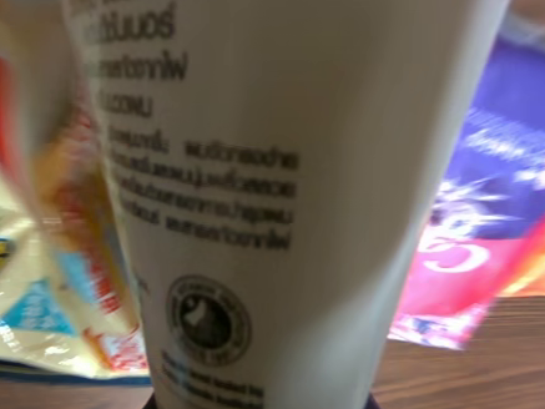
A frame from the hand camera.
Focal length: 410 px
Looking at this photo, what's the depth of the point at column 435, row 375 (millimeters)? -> Depth: 282 mm.
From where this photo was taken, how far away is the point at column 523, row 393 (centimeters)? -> 31.2 cm from the camera.
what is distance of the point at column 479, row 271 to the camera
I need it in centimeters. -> It's 15.5 cm away.
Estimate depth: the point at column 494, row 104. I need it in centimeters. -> 12.3 cm from the camera.
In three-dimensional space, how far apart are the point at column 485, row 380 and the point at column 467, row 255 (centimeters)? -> Looks like 20.0 cm.
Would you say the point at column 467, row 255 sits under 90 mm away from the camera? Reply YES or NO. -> NO.
